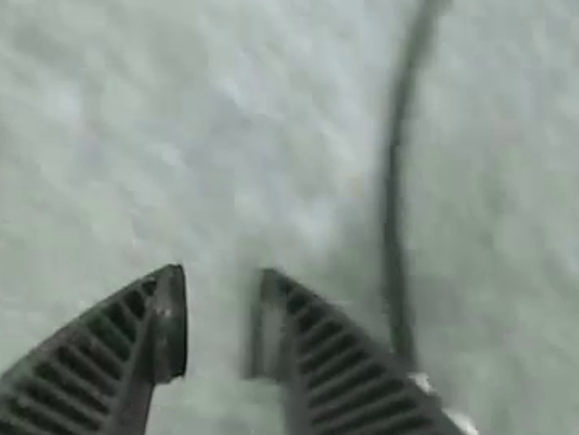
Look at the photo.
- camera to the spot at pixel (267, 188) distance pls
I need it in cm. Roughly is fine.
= 19
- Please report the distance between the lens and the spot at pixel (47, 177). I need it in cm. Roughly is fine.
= 17
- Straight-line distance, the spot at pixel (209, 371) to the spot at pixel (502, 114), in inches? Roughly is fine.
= 4
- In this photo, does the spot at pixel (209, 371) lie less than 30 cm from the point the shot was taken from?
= Yes.
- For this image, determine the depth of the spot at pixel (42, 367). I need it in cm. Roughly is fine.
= 10
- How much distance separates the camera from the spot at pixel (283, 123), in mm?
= 193
